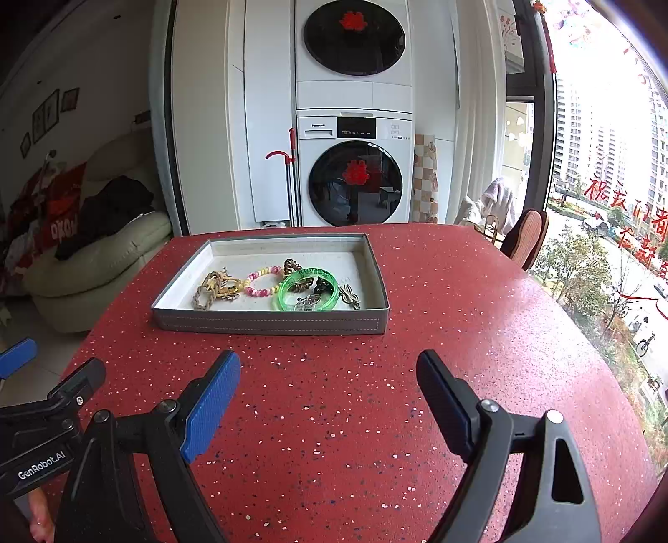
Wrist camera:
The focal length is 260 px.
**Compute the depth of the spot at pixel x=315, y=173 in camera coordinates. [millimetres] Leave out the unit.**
1225

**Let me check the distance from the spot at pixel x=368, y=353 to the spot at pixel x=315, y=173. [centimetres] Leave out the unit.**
116.1

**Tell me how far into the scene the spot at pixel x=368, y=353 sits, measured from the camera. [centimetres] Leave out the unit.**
26.1

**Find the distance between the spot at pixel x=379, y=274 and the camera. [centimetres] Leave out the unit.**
32.7

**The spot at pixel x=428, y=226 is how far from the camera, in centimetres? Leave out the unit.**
56.5

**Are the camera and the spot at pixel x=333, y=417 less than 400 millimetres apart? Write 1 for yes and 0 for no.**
1

